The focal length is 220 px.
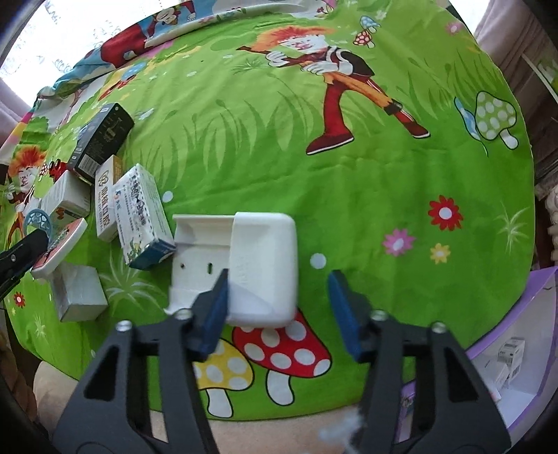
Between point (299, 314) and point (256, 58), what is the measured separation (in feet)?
0.862

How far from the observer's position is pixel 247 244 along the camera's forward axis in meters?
0.110

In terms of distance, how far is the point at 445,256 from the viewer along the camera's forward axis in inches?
4.68

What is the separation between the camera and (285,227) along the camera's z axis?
0.113 meters

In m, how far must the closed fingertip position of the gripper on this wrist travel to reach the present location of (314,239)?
0.030

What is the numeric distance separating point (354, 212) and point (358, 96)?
0.386 ft

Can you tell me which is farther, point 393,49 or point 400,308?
point 393,49

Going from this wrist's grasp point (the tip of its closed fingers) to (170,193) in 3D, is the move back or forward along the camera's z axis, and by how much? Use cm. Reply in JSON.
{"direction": "forward", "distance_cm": 2.2}

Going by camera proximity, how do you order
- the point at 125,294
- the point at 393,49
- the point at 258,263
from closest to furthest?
1. the point at 258,263
2. the point at 125,294
3. the point at 393,49

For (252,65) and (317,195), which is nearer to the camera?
(317,195)

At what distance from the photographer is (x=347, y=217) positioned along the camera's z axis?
0.442 feet

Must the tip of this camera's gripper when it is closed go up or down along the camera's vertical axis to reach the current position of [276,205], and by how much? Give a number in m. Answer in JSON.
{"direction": "up", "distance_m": 0.045}

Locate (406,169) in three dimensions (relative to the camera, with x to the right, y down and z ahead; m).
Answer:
(0.095, -0.037, 0.142)

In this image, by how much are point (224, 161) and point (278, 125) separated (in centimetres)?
5.2

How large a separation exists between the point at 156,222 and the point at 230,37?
11.80 inches

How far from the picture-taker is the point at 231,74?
0.193 m

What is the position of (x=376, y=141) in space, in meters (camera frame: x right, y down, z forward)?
(0.075, -0.060, 0.151)

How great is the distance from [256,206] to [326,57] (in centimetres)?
19.8

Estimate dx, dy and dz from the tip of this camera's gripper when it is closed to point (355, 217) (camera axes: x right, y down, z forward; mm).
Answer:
(47, -37, 5)

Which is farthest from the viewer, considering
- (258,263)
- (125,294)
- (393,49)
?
(393,49)

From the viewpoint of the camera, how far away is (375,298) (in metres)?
0.117

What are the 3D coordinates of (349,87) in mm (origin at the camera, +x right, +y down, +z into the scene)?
(65, -126, 173)

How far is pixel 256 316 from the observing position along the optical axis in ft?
0.325

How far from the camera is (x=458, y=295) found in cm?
10.8

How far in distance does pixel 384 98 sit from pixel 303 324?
20.4 cm

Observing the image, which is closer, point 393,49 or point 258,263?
point 258,263

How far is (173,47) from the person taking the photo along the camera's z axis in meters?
0.250
